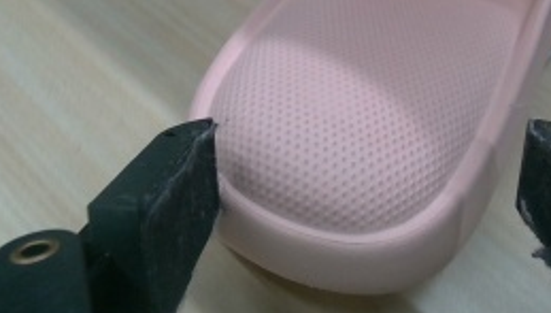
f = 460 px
**Question:** How far does point <335, 207> lie from the point of view of this shot?
**Answer:** 10.7 centimeters.

**Question:** How far does point <454, 282> lie from the point of view of this shot?
**Answer:** 12.5 centimeters.

**Question:** How far does point <494, 250> lie from the point of view of this shot?
**Answer:** 13.1 centimeters.

**Question:** How far does point <88, 22> lie from the point of view of this shot?
**Answer:** 18.4 centimeters.

